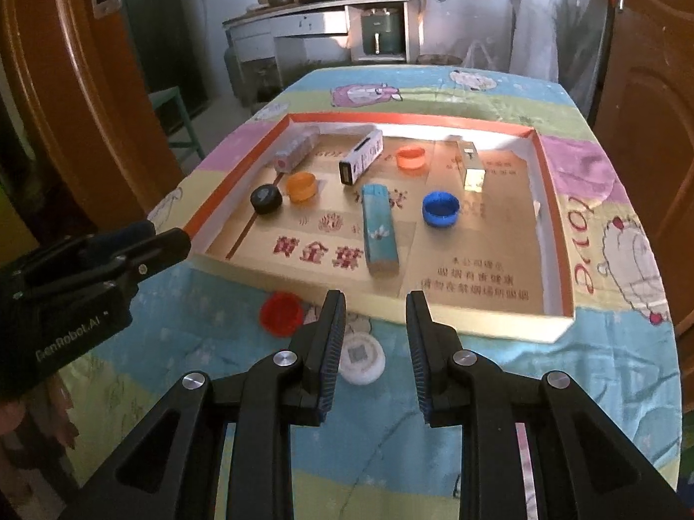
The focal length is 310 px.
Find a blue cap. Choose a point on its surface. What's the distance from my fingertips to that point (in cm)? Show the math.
Where the fingertips would meet: pixel (380, 304), depth ≈ 12.9 cm
Blue cap: pixel (439, 209), depth ≈ 24.7 cm
Ahead = object depth - fingertip depth = 24.7 - 12.9 = 11.8 cm
Right of the fingertips ≈ 4.9 cm
Down from the fingertips ≈ -4.5 cm
Distance = sqrt(ahead^2 + right^2 + down^2) = sqrt(11.8^2 + 4.9^2 + (-4.5)^2) = 13.5 cm
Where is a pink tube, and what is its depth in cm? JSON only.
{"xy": [296, 151], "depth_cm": 31.4}
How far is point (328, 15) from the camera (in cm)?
139.7
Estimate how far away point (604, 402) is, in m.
0.128
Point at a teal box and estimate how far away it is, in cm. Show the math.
Pixel: (380, 236)
Edge pixels: (363, 231), (393, 226)
Span in the image = sqrt((393 - 363)^2 + (231 - 226)^2) = 30 px
True span ≈ 2.3 cm
Distance from the camera = focal length * true span / span in the image = 310 * 2.3 / 30 = 23.8 cm
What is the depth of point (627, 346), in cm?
15.0
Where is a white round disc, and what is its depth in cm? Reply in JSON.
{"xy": [362, 361], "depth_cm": 16.3}
